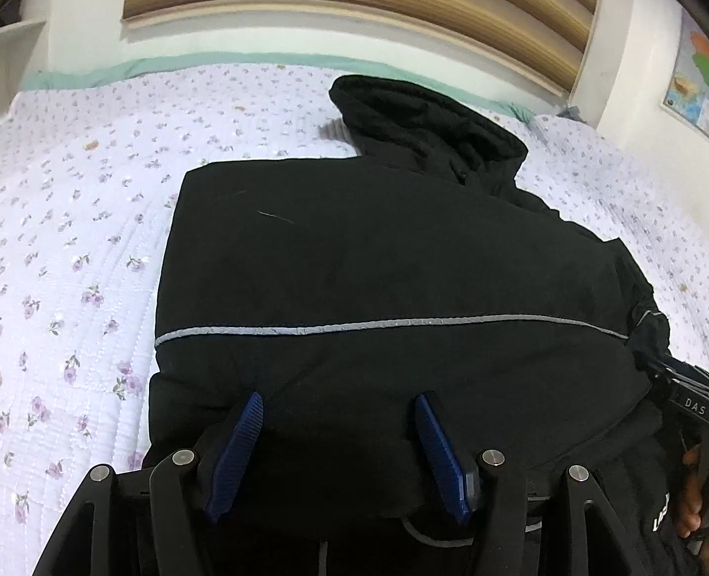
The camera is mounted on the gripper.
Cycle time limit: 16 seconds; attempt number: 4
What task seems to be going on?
Folding a garment

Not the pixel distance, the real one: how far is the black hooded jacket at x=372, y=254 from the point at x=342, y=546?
5.0 in

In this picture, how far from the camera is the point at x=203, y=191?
6.5 in

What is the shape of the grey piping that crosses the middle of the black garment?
It is a long, thin, slightly curved line.

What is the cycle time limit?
16 seconds

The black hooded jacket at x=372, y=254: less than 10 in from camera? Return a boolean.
true

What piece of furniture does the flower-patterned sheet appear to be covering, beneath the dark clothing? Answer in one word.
Bed

